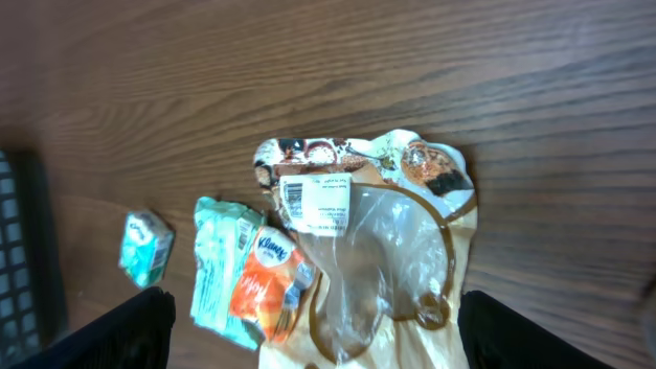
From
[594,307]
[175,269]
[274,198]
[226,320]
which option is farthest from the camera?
[175,269]

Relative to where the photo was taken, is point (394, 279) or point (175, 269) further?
point (175, 269)

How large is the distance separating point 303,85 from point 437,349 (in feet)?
0.68

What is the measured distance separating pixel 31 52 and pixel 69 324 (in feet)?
1.46

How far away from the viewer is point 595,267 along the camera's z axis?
180 mm

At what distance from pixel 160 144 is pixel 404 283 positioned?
0.29 metres

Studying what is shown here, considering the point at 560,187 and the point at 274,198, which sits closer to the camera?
the point at 560,187

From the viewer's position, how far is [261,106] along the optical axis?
0.28 m

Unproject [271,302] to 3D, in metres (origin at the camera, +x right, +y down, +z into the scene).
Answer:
(-0.041, 0.085, 0.243)

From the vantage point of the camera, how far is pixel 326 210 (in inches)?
8.42

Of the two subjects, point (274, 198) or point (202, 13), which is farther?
point (202, 13)

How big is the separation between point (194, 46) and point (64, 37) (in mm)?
267

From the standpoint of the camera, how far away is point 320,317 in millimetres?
243

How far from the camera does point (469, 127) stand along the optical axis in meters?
0.20

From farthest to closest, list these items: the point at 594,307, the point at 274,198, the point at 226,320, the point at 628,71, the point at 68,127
1. the point at 68,127
2. the point at 226,320
3. the point at 274,198
4. the point at 594,307
5. the point at 628,71

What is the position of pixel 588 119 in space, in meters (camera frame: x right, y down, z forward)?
(0.132, -0.033, 0.172)

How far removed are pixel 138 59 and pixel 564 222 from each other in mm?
410

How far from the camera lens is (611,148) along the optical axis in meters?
0.17

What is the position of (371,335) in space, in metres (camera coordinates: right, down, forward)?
(0.028, 0.095, 0.215)

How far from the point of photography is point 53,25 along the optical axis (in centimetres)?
45.4

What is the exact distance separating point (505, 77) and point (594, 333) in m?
0.15

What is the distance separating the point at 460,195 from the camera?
0.676 feet

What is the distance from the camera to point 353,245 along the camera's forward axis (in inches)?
8.47
